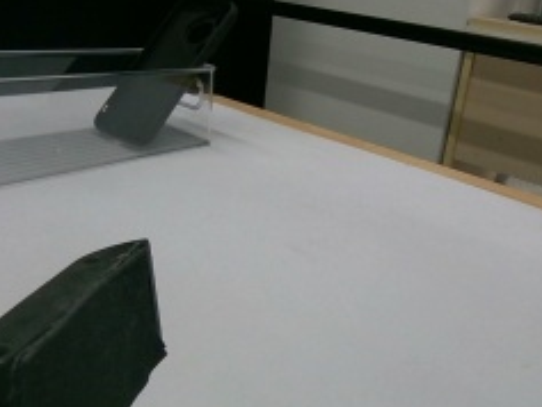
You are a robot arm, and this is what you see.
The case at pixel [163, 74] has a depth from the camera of 0.441m.
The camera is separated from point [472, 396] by 0.201m.
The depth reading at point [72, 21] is 1.321m.
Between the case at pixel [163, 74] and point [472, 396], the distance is 0.353m.
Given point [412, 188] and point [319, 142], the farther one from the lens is point [319, 142].
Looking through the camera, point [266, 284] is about 0.277m away.
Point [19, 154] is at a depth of 0.380m.
